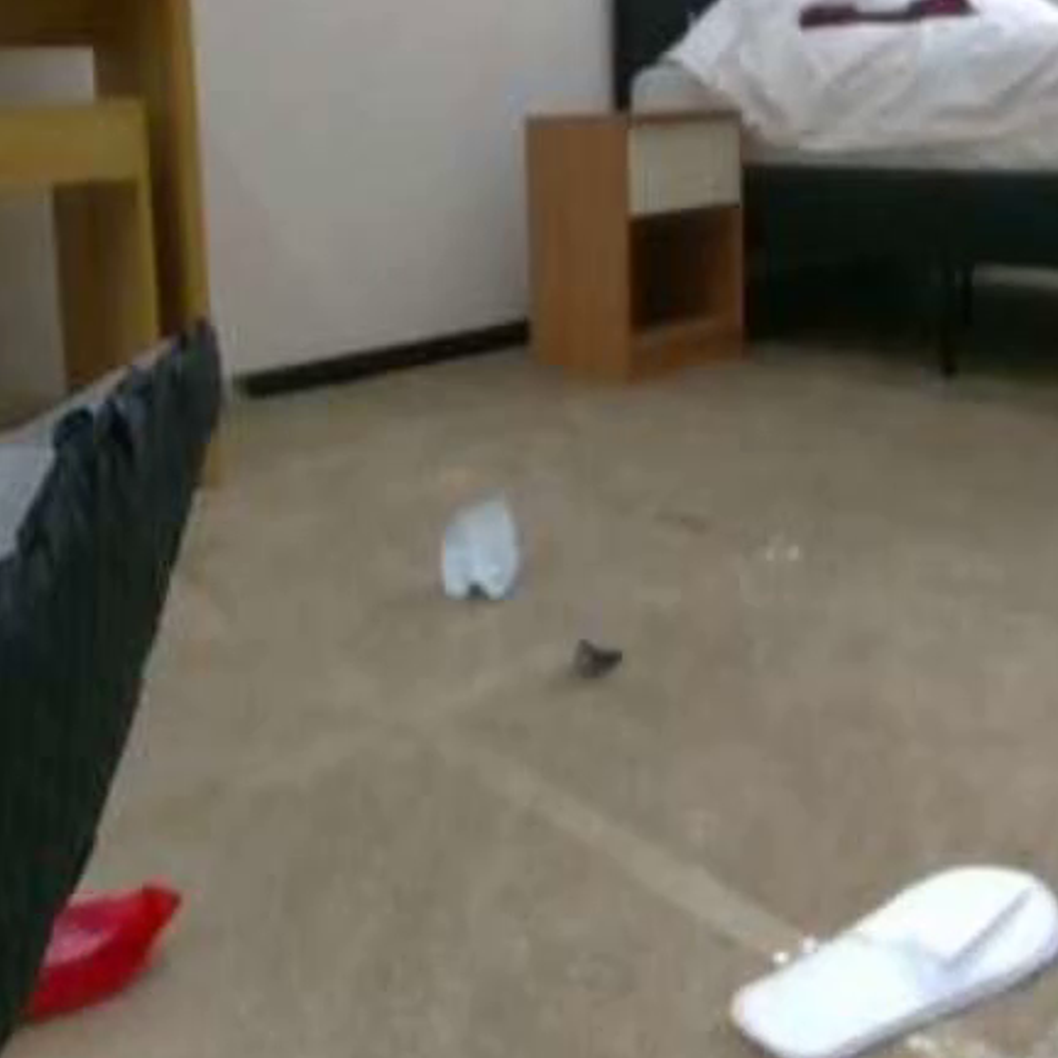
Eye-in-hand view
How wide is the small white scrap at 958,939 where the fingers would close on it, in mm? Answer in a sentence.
The small white scrap at 958,939 is roughly 84 mm across.
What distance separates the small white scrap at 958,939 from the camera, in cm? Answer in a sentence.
The camera sees the small white scrap at 958,939 at a depth of 83 cm.
